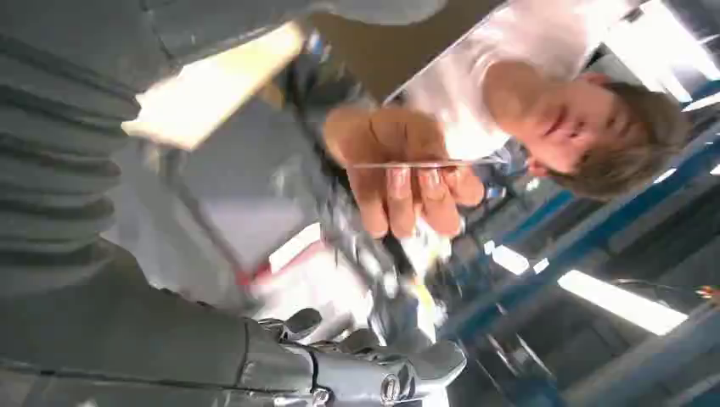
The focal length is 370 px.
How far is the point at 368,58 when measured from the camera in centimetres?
32.1
